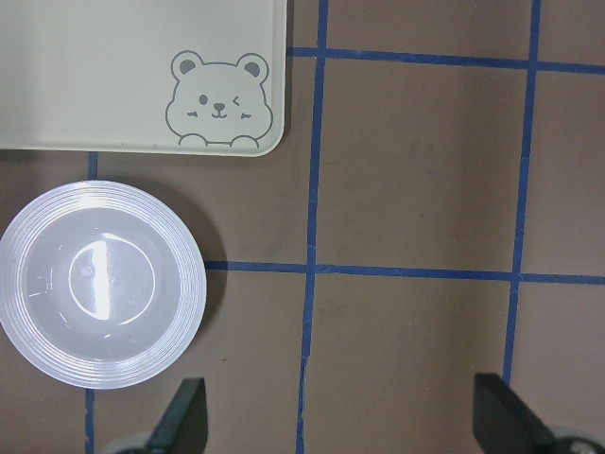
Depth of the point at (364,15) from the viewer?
47.6 cm
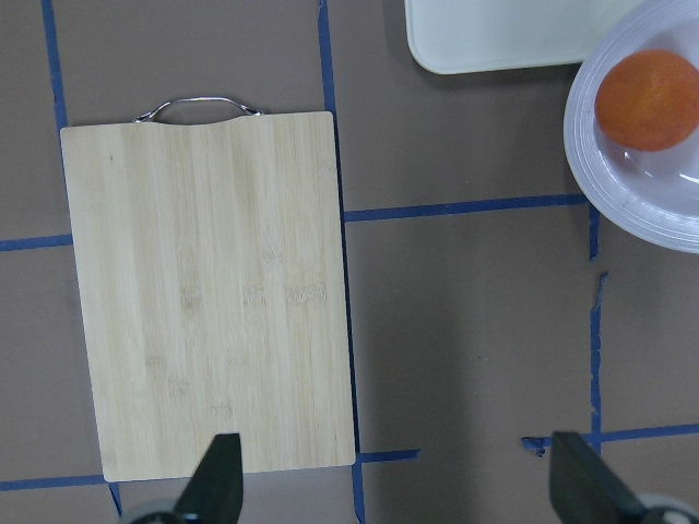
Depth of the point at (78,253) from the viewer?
45.0 cm
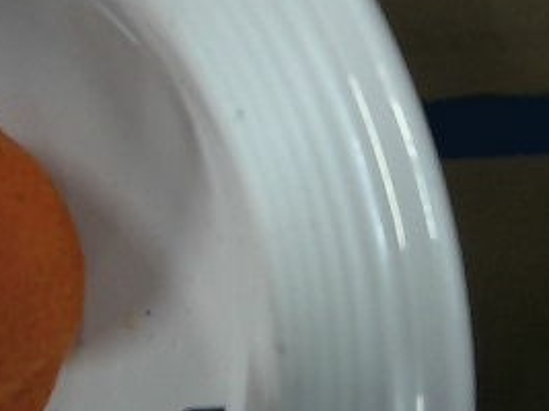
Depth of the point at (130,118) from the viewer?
16.6 cm
